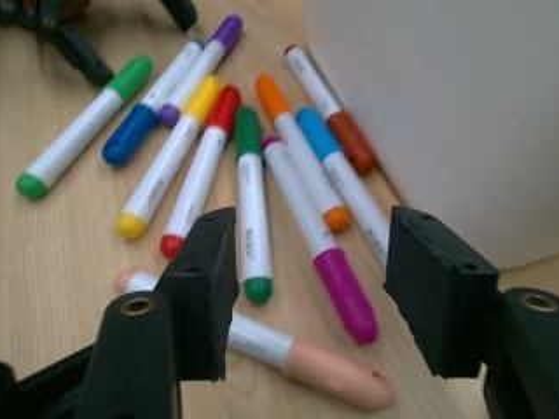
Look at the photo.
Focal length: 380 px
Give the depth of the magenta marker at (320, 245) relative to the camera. About 7.7 in.
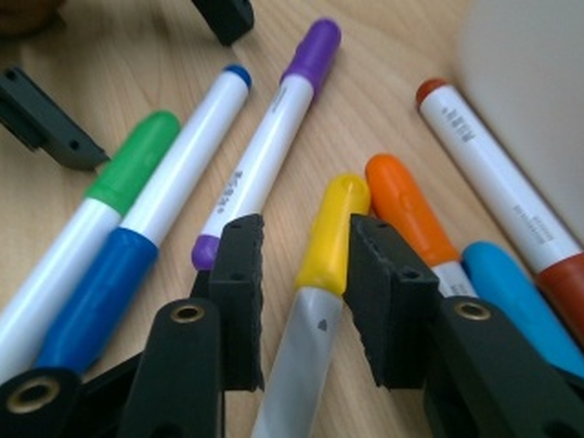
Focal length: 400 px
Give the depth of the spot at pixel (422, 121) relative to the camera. About 6.8 in.
